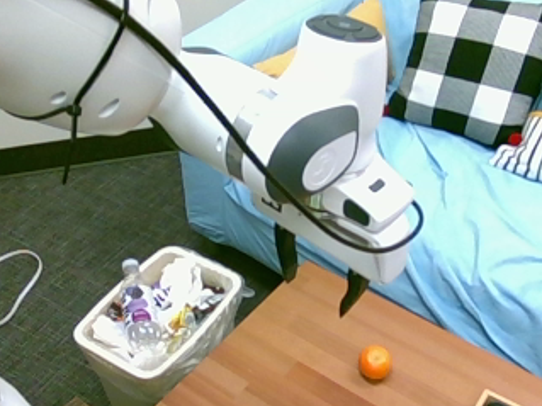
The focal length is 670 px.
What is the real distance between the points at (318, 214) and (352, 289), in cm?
10.1
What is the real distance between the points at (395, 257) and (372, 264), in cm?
2.6
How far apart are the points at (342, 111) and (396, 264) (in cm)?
20.2
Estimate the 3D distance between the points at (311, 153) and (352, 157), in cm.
6.9
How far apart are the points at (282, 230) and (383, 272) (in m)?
0.155
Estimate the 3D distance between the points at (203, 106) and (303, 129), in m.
0.101
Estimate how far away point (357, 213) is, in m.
0.676
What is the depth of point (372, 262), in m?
0.723
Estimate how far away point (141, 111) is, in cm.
39.9
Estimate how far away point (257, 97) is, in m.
0.577
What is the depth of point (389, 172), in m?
0.692
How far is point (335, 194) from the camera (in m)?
0.679
